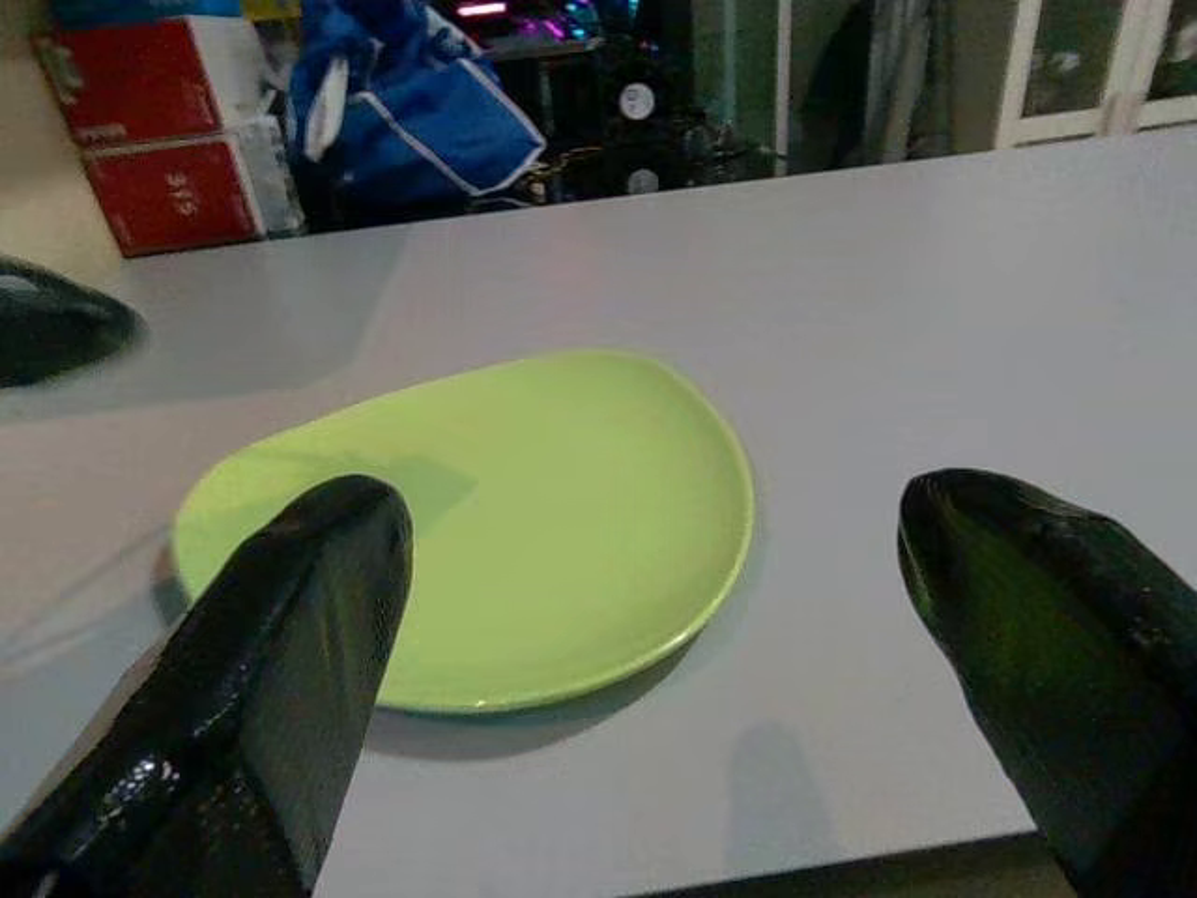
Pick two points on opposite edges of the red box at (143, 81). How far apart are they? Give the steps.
True size ≈ 21.5 cm
Endpoints: (54, 91), (264, 68)
Apparent size = √((264 − 54)² + (91 − 68)²) = 211 px
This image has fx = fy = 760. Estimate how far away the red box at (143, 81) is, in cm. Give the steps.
Depth = focal length × true size / apparent size = 760 × 21.5 / 211 = 77.4 cm
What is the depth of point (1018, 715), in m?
0.08
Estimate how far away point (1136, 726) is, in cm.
6.3
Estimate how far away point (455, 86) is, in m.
0.86
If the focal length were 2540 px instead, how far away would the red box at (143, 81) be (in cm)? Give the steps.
Depth = focal length × true size / apparent size = 2540 × 21.5 / 211 = 258.8 cm
